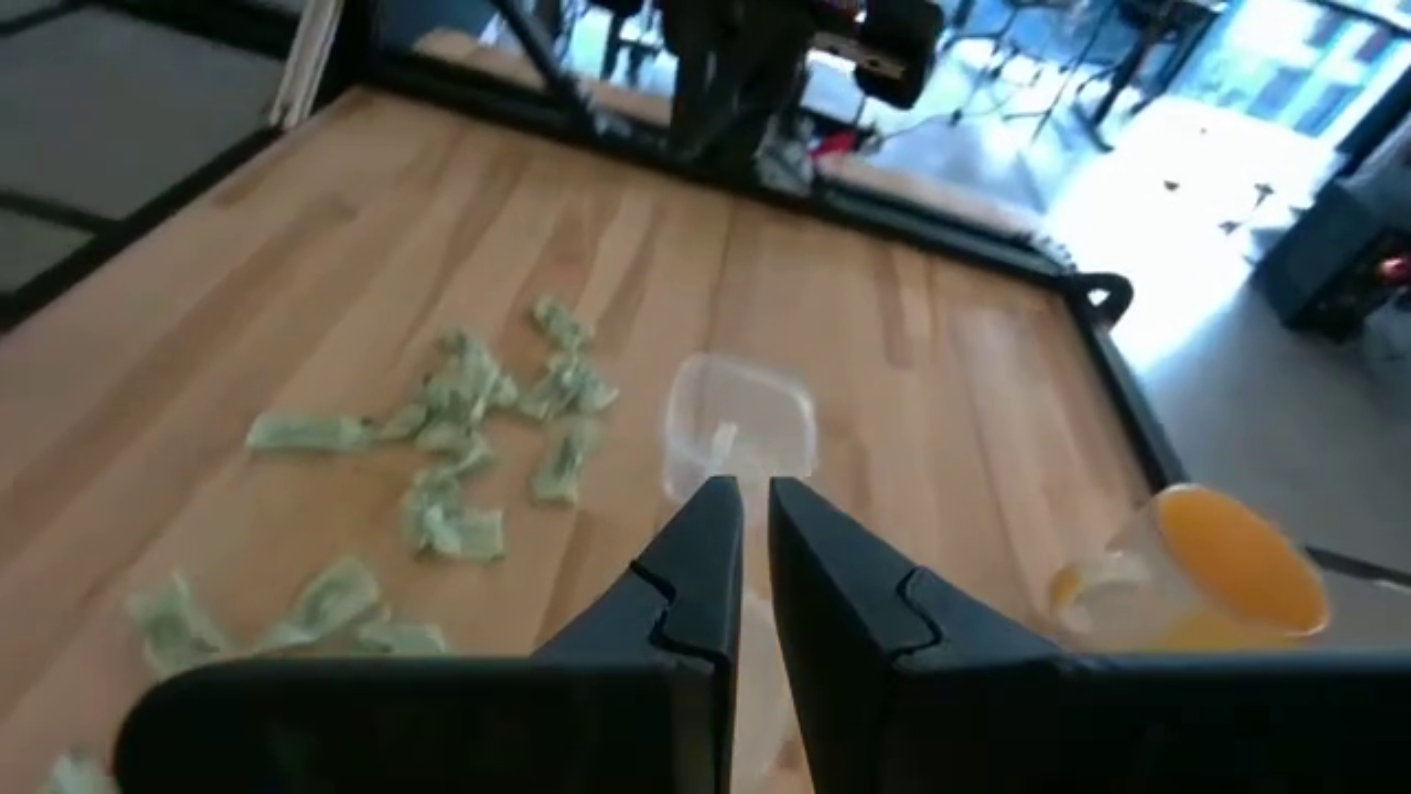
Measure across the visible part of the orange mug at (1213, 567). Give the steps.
True size ≈ 12.1 cm
Endpoints: (1063, 567), (1315, 567)
Size in pixels = 1315 − 1063 = 252 px
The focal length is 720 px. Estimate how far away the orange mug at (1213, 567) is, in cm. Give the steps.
Distance from the camera = focal length × true size / size in pixels = 720 × 12.1 / 252 = 34.6 cm
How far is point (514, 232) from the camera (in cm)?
56.2
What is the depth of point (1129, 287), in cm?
69.9
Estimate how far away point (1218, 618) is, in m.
0.323
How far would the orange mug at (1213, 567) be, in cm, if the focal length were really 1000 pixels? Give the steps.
Distance from the camera = focal length × true size / size in pixels = 1000 × 12.1 / 252 = 48.0 cm
